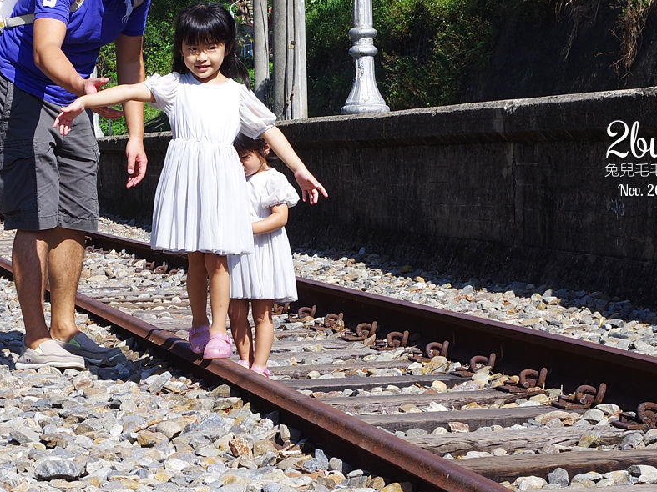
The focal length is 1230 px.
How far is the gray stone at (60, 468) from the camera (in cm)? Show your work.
Edge pixels: (34, 469), (81, 469)
Physical span ≈ 12.9 cm
Apparent span = 81 - 34 = 47 px
Distance = focal length * physical span / apparent span = 1230 * 12.9 / 47 = 337.6 cm
